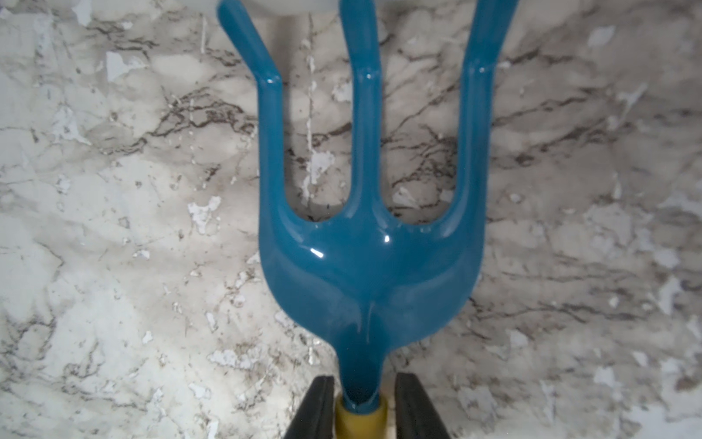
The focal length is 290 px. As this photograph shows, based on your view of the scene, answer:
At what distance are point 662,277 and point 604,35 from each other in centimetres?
6.5

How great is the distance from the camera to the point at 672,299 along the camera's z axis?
0.081m

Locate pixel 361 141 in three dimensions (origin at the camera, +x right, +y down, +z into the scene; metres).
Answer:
(0.003, -0.022, 0.090)

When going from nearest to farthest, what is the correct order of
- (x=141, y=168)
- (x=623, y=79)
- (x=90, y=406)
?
(x=623, y=79), (x=141, y=168), (x=90, y=406)

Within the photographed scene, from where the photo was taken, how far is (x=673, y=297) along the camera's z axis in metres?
0.081

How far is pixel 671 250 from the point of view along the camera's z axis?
8.0 centimetres

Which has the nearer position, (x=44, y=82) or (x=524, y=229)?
(x=524, y=229)

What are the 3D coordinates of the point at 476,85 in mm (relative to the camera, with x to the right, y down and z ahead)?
(36, -36, 84)

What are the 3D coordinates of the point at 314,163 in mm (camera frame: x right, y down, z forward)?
(-12, -17, 98)

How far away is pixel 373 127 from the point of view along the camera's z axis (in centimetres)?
9.0

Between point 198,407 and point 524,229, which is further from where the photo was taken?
point 198,407

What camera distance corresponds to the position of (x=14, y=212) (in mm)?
130

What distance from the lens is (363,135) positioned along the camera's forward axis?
9.0 cm

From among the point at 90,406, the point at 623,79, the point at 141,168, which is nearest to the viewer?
the point at 623,79

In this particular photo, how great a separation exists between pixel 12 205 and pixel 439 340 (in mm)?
184

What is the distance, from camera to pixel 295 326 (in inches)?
4.23

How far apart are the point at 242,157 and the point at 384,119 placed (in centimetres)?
5.1

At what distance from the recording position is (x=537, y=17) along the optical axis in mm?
81

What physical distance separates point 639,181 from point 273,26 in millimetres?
117

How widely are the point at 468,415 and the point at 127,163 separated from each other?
0.495 ft

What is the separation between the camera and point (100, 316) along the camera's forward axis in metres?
0.127

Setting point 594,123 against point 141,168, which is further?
point 141,168
